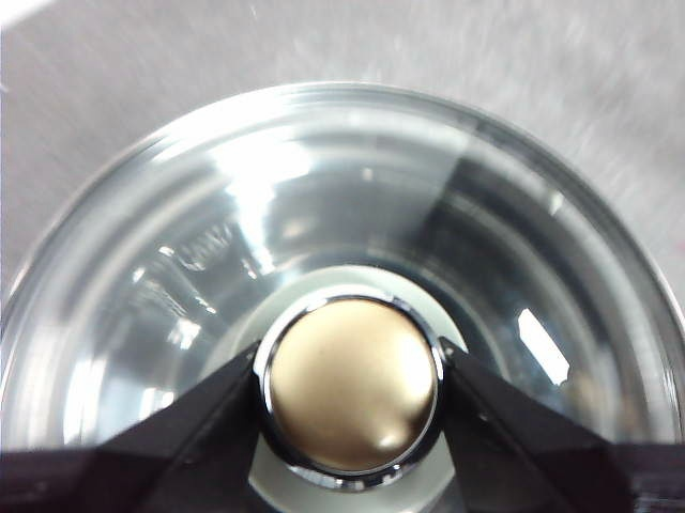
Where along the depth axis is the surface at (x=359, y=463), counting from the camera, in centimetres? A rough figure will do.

9 cm

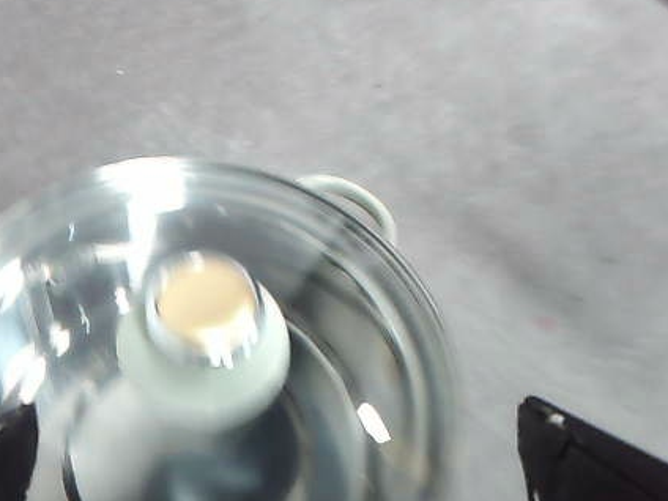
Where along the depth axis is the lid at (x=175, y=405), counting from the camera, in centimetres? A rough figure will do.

28 cm

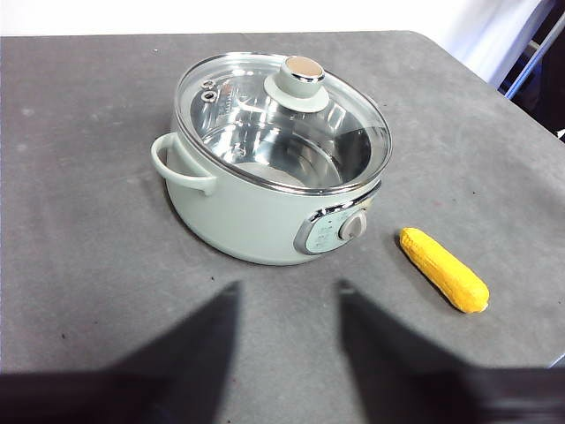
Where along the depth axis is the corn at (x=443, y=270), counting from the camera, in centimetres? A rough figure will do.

48 cm

